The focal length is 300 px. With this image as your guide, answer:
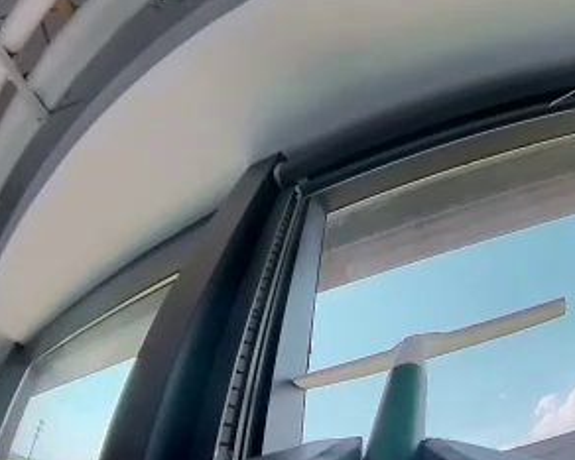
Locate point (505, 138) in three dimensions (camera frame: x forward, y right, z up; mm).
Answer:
(350, 292, 148)

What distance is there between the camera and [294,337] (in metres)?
0.281

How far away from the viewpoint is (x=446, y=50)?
405 millimetres

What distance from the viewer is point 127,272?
2.600ft

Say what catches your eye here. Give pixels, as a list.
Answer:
- blade [434,346]

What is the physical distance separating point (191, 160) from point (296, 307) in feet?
1.362

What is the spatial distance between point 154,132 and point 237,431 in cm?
55.5

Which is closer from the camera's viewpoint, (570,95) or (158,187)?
(570,95)

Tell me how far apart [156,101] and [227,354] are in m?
0.494

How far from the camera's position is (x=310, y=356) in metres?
0.288

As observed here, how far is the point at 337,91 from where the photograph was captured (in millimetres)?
486

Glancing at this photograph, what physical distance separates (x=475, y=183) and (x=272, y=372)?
0.414 m

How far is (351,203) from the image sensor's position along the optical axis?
1.616 feet

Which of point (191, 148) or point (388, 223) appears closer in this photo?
point (388, 223)

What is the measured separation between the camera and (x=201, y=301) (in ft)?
0.902

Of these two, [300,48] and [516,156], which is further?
[300,48]

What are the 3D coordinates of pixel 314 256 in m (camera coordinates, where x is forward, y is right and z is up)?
(0.402, 0.034, -0.035)

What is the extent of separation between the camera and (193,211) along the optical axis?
67.8cm
